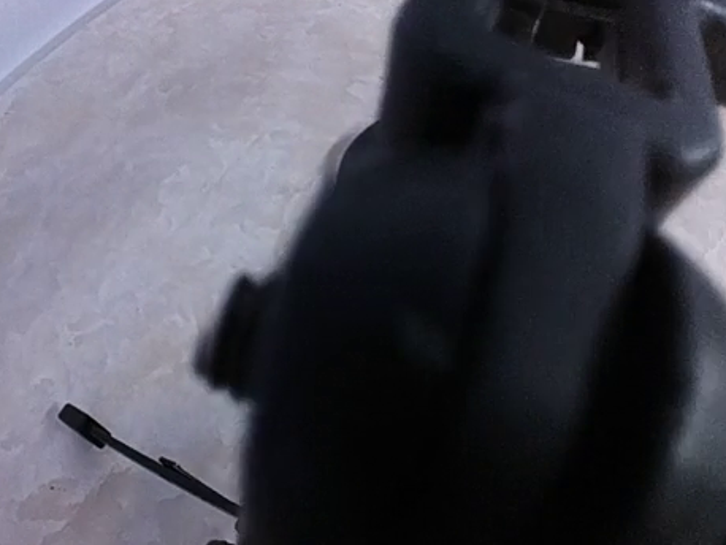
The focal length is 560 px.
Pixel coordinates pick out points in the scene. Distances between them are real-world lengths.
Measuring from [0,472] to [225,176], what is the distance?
0.173m

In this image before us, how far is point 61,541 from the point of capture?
173 mm

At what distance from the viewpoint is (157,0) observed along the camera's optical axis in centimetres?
34.9

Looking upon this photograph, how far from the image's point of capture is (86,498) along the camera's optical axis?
0.183 meters

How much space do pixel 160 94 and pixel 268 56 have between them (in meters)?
0.070

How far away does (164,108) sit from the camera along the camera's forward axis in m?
0.291

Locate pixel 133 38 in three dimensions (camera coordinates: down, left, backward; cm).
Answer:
(-15.4, 14.8, -32.3)

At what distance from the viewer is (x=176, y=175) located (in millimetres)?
267

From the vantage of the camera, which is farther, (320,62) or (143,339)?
(320,62)

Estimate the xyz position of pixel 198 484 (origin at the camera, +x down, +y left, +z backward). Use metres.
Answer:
(0.079, 0.061, -0.193)

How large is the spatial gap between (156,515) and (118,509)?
1.5 cm

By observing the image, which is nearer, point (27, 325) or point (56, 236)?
point (27, 325)

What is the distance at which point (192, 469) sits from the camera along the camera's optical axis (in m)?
0.195

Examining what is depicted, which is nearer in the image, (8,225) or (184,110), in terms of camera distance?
(8,225)

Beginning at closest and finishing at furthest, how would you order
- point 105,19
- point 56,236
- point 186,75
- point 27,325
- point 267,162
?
point 27,325 < point 56,236 < point 267,162 < point 186,75 < point 105,19

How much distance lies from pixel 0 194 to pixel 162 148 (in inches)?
3.63

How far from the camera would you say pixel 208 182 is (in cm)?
26.6

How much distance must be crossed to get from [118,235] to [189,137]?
69mm

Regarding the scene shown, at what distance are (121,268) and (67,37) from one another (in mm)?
205

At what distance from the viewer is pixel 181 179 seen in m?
0.266

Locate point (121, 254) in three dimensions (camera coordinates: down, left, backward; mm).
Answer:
(-9, 110, -240)

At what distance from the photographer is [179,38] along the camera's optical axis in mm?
326

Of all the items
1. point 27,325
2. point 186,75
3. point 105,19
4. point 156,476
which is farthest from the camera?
point 105,19
